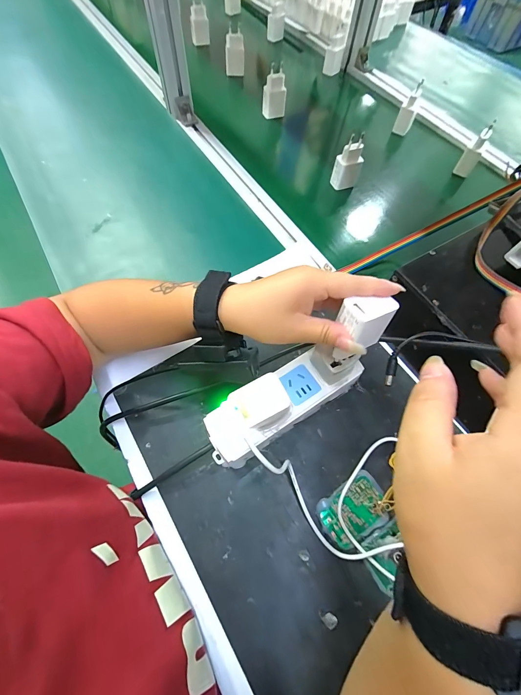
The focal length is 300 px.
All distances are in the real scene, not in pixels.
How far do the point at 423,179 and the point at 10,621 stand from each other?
0.763m

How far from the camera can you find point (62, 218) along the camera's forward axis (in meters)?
0.449

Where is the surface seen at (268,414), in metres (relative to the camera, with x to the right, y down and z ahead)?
(0.005, 0.045, 0.201)

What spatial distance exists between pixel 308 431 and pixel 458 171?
1.784 ft

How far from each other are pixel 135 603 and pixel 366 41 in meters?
0.989

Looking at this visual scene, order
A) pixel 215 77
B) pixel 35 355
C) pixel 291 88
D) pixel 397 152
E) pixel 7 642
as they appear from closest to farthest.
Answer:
pixel 7 642, pixel 35 355, pixel 397 152, pixel 215 77, pixel 291 88

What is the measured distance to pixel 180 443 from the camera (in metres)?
0.315

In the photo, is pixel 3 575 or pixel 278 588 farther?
pixel 278 588

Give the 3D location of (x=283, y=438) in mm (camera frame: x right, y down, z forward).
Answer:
(24, 95, 314)

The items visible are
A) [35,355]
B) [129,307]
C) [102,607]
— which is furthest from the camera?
[129,307]

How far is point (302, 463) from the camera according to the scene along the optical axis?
305mm

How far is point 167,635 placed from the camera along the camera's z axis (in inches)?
8.26

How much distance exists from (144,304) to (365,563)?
0.310 meters

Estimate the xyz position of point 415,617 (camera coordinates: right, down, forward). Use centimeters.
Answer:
(6.9, 12.0, 13.4)

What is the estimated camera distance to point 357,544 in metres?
0.272

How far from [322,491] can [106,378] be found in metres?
0.263

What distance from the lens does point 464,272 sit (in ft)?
1.008

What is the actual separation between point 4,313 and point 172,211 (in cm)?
29.3

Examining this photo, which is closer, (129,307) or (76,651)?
(76,651)

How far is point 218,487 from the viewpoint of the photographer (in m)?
0.296

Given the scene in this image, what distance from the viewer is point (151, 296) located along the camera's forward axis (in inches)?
10.89

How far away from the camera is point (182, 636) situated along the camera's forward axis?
21.5 centimetres

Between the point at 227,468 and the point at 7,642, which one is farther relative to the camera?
the point at 227,468
